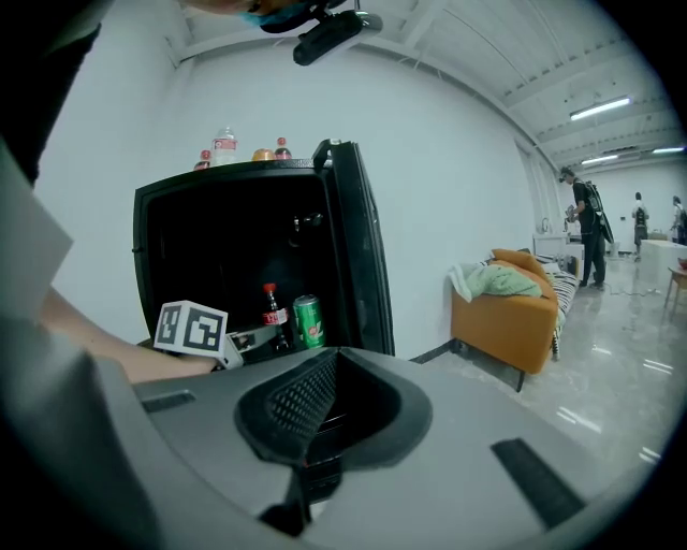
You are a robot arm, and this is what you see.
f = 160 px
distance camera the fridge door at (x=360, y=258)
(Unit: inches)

9.4

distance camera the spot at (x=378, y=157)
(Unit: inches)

33.4

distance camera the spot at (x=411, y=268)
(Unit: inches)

36.7

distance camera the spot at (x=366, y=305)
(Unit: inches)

9.6

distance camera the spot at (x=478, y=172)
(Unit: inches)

42.8

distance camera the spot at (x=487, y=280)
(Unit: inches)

28.4

